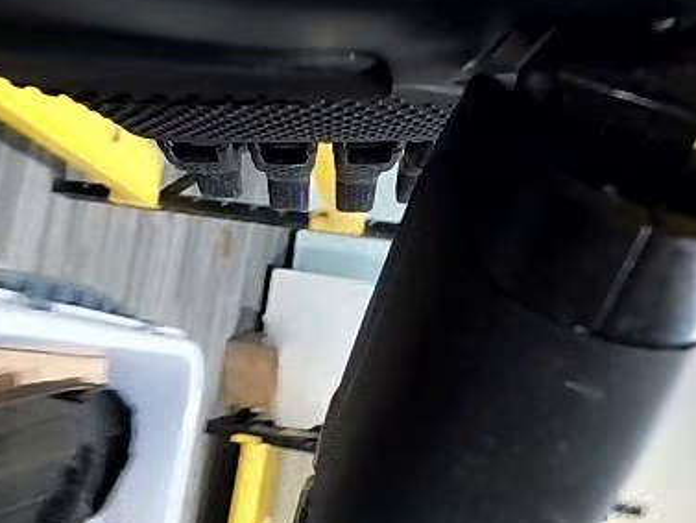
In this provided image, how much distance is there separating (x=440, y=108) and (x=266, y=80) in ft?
0.080

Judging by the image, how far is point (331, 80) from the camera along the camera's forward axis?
2.43 inches

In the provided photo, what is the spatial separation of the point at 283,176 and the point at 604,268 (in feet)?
0.282

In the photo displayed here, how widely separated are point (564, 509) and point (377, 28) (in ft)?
0.207

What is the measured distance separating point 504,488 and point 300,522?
0.143 ft

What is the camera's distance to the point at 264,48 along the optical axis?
0.188 feet

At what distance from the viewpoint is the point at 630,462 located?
72 millimetres

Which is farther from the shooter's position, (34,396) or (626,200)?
(34,396)

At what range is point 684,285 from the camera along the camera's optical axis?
0.057m

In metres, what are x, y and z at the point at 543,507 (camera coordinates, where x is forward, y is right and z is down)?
(0.073, 0.025, 0.032)

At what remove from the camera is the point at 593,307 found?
59 millimetres

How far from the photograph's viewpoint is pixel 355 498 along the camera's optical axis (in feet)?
0.269

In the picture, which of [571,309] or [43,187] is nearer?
[571,309]

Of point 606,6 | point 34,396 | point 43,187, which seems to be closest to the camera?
point 606,6

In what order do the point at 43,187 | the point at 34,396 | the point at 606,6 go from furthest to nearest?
the point at 43,187, the point at 34,396, the point at 606,6

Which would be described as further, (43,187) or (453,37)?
(43,187)

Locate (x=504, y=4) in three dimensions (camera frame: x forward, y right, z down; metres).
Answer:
(0.051, 0.014, -0.023)

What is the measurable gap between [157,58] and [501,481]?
6.5 cm

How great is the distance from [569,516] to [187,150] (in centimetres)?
9.1

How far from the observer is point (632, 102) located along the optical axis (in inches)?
2.14

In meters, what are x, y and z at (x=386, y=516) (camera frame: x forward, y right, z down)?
(0.080, 0.005, 0.036)

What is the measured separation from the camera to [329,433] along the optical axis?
0.295 ft

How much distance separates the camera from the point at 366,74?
0.061 m
